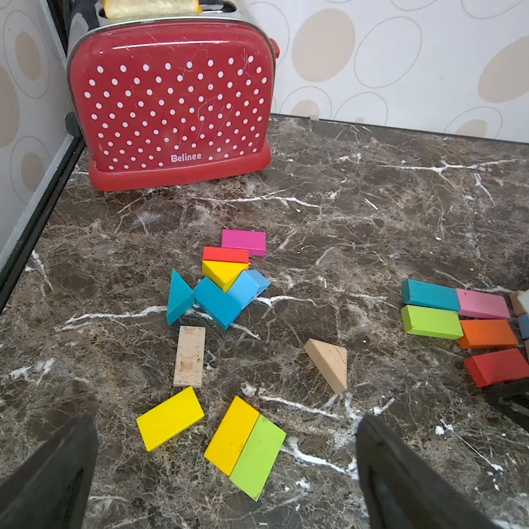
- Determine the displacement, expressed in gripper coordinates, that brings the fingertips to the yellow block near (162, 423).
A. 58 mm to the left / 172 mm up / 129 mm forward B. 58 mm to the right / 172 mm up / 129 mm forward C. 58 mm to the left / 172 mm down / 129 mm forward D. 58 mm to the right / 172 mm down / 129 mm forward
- C
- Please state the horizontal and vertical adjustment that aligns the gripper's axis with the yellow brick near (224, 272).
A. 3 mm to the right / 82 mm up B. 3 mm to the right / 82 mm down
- B
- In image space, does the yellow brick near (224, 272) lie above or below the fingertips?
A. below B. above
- B
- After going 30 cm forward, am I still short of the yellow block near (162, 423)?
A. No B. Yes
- A
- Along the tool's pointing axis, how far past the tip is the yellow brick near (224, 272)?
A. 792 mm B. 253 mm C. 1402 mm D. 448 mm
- B
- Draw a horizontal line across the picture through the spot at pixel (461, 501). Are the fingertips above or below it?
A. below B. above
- B
